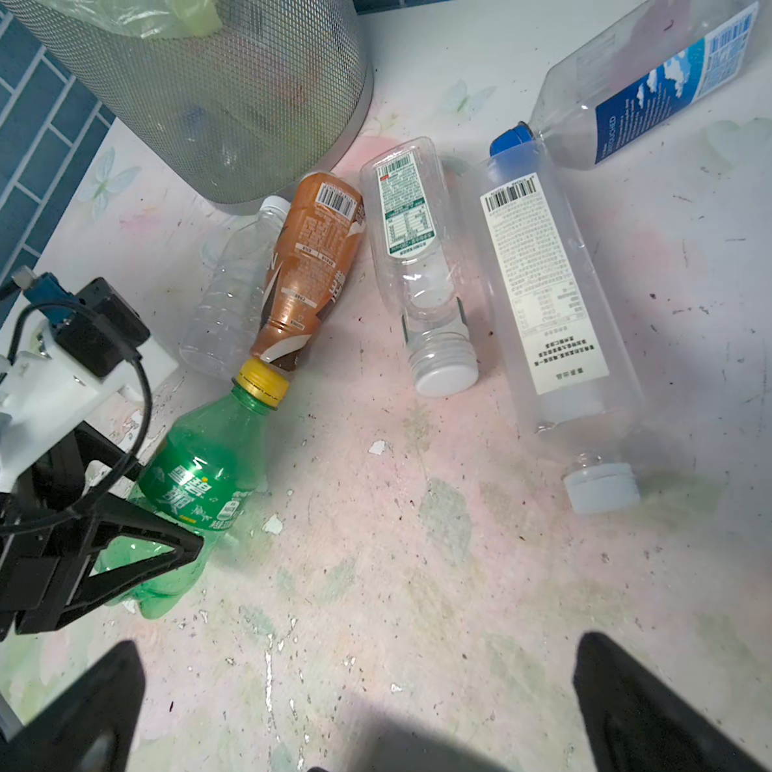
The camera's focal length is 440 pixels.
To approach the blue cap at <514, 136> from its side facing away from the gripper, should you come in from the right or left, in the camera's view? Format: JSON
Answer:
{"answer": "right"}
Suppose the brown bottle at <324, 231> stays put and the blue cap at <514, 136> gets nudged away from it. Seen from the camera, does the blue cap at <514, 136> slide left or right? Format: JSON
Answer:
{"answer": "right"}
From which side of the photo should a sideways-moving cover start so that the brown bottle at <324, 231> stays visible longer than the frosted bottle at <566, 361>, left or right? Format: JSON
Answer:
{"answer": "right"}
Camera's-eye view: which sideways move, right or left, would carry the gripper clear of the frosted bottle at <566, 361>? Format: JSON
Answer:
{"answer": "left"}
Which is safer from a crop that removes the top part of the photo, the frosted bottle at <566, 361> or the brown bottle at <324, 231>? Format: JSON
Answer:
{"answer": "the frosted bottle"}
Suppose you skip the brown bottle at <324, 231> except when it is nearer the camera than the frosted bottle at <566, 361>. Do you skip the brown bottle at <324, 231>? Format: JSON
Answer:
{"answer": "yes"}
